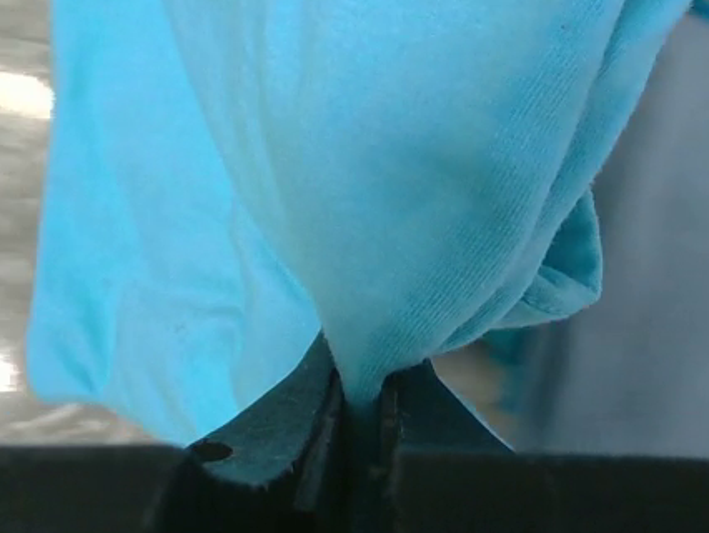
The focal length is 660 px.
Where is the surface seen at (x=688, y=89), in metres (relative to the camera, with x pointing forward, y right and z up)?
(0.255, 0.136, 0.072)

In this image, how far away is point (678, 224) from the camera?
10.13 inches

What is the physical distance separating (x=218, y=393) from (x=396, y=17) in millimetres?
132

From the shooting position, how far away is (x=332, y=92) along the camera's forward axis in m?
0.120

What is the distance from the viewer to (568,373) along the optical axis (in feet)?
0.890

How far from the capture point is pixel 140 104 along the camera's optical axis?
0.732 ft

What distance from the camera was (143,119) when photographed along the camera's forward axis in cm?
22.3

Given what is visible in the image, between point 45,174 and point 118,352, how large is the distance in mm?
71

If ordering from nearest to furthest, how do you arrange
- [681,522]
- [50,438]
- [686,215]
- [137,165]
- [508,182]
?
[681,522] → [508,182] → [137,165] → [686,215] → [50,438]

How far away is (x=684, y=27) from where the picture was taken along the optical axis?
263 millimetres

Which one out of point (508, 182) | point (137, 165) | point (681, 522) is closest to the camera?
point (681, 522)

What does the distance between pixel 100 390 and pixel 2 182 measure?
0.311 ft

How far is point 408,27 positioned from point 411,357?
0.057 metres

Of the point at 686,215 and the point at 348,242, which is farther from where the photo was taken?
the point at 686,215

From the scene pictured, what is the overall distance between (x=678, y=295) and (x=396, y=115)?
7.79 inches

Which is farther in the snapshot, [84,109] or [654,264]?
[654,264]

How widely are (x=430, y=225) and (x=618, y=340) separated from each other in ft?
0.619

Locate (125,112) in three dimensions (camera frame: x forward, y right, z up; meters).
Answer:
(0.227, -0.078, 0.053)

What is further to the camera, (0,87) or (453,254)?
(0,87)

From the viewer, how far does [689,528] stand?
31 millimetres

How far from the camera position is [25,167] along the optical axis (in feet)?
0.885

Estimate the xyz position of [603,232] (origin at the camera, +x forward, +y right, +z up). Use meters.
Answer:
(0.270, 0.105, 0.014)

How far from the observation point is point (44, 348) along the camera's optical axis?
0.838ft
